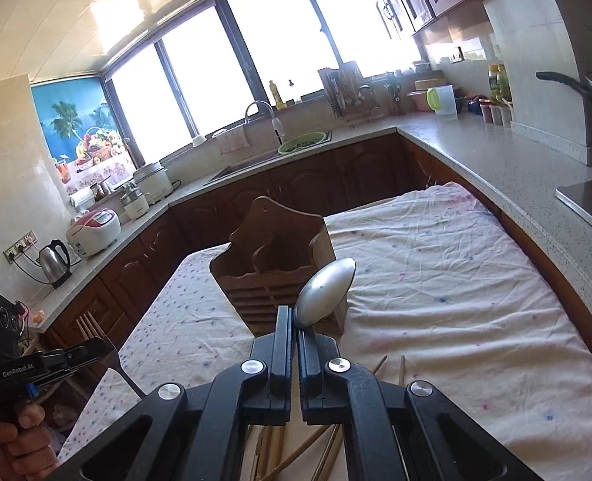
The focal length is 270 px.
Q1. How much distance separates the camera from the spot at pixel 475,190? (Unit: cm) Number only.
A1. 49.8

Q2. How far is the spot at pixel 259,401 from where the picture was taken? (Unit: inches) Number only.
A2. 2.7

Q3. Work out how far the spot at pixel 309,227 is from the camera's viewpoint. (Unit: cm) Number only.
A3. 33.1

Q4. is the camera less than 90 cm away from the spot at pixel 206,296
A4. yes

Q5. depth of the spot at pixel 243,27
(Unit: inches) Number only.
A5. 62.2

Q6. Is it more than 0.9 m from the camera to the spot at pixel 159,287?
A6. yes

